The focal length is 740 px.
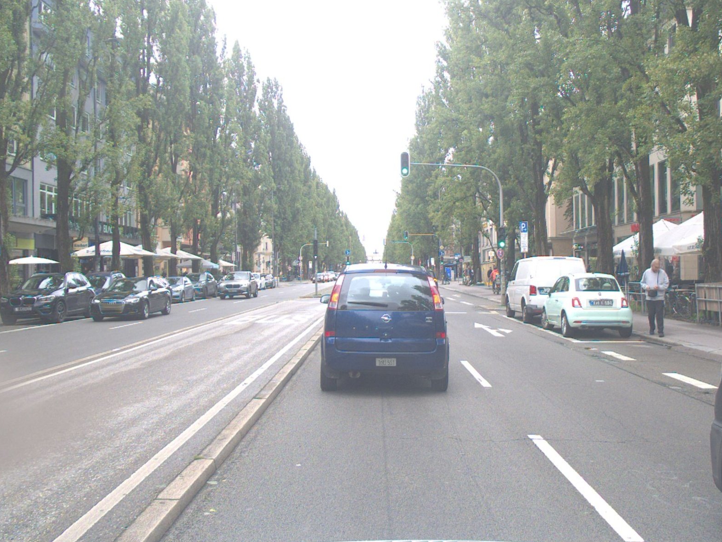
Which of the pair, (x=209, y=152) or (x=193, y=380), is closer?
(x=193, y=380)

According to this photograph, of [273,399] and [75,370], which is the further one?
[75,370]

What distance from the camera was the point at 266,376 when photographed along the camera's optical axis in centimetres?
1013

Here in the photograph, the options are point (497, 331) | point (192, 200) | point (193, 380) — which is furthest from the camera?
point (192, 200)

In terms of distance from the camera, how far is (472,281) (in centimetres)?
7221

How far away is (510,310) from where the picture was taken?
25571 millimetres

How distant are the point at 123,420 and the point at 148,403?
37.7 inches

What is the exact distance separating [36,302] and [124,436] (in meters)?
20.2

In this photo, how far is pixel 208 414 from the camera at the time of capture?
290 inches

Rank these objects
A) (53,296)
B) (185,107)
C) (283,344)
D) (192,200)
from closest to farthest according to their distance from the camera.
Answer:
(283,344), (53,296), (185,107), (192,200)

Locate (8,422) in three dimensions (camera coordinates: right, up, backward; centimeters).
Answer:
(-331, -136, -715)

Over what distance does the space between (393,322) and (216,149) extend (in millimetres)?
61401

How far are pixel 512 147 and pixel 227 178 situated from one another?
4062 cm

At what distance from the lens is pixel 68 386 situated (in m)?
9.48

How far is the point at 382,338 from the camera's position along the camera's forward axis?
8920 mm

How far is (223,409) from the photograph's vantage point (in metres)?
7.78

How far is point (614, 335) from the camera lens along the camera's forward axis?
58.1 feet

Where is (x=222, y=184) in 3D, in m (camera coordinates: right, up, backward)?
(-13.63, 8.06, -73.52)

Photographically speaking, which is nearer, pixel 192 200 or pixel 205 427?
pixel 205 427

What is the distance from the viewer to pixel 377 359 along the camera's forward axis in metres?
8.94

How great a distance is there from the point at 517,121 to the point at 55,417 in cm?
4587

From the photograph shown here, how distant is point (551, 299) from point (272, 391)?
12102 millimetres

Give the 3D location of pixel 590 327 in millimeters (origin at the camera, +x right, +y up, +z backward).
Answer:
(5439, -1281, -17395)
